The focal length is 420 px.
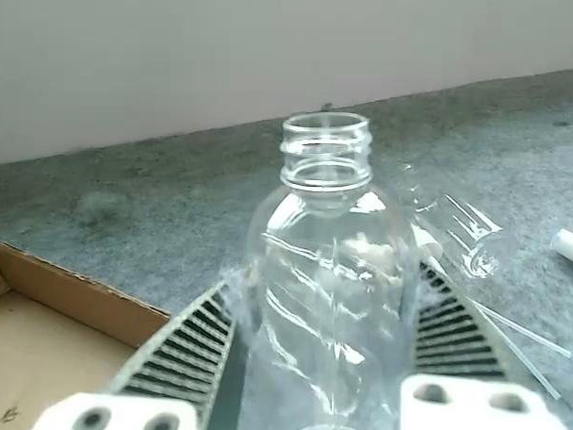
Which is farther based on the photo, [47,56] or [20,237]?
[47,56]

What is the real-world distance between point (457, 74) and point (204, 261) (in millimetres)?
408

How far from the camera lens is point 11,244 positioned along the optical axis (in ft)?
1.052

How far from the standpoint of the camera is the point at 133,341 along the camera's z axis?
239mm

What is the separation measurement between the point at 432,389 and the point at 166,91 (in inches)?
15.92

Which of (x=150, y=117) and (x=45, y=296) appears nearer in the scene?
(x=45, y=296)

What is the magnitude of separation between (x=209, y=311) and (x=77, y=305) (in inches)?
6.91

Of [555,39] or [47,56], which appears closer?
[47,56]

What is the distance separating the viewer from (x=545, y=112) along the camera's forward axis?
18.85 inches

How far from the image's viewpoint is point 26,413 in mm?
217

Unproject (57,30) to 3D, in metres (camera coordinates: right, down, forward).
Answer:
(-0.194, -0.156, 0.360)

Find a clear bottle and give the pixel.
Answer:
(327, 239)

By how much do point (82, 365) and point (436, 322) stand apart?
210mm

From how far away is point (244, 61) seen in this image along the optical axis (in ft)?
1.409

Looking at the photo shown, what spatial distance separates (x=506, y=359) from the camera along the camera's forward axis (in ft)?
0.280

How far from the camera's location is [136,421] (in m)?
0.073

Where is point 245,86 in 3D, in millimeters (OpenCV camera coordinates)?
(-43, -135, 445)

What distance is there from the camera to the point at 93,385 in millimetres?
228
